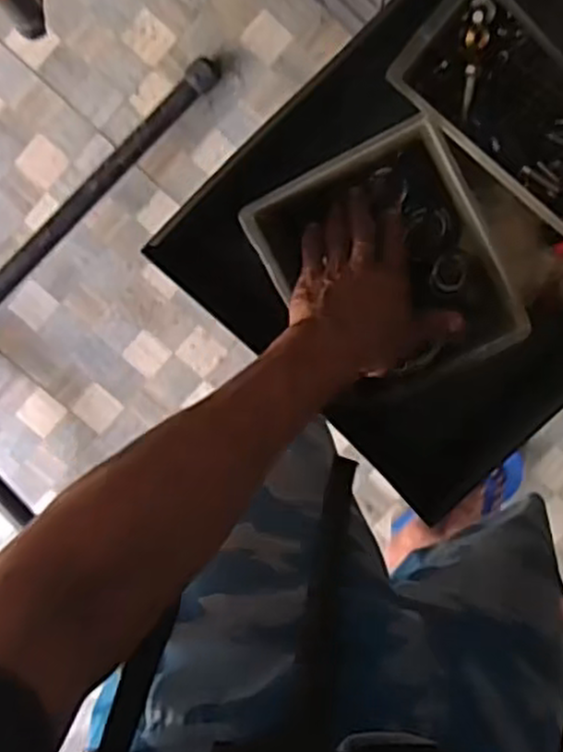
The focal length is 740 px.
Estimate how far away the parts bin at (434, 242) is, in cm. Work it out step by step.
Endpoints: (336, 156), (451, 373)
True span: about 20.2 cm
Span in pixels = sqrt((451 - 336)^2 + (373 - 156)^2) = 246 px
Distance = focal length * true span / span in pixels = 740 * 20.2 / 246 = 60.8 cm
